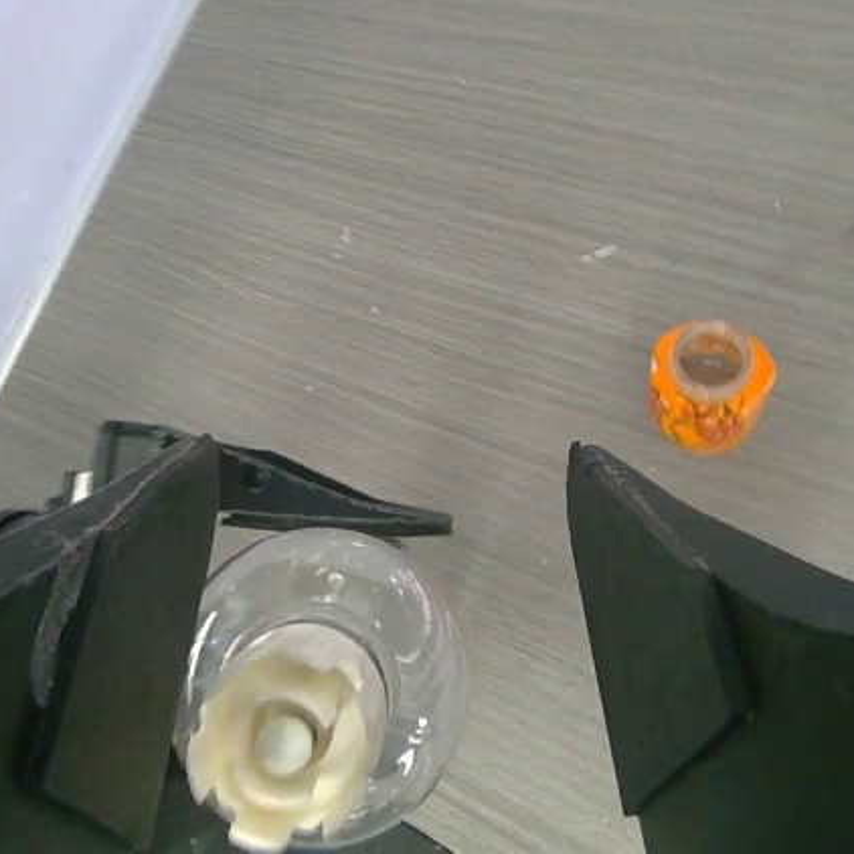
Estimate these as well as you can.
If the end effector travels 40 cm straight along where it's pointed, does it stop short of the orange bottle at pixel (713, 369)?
No.
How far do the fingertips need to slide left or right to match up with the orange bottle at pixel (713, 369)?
Right by 15.5 cm.
